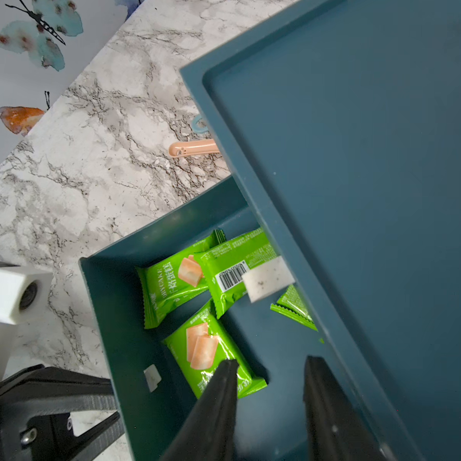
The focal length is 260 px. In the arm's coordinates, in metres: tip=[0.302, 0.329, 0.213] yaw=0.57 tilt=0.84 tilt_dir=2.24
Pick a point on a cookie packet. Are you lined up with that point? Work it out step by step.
Cookie packet: pixel (199, 344)
Going straight down, the gripper lands at: (283, 355)
Offset right in the image ≈ -0.067 m
Offset up in the image ≈ 0.006 m
Image right, in the arm's axes = (cos(yaw), sin(yaw)) = (cos(0.57), sin(0.57)) = (0.842, 0.540)
Image up, in the arm's axes = (-sin(yaw), cos(yaw)) = (-0.540, 0.842)
Move = offset right × image right + offset up × image up = -0.067 × (0.842, 0.540) + 0.006 × (-0.540, 0.842) = (-0.060, -0.031) m
New position = tip + move = (0.302, 0.329) + (-0.060, -0.031) = (0.242, 0.298) m
Length of the move = √((-0.060)² + (-0.031)²) = 0.068 m
Lined up (within 0.02 m)? 0.068 ≥ 0.02, so no
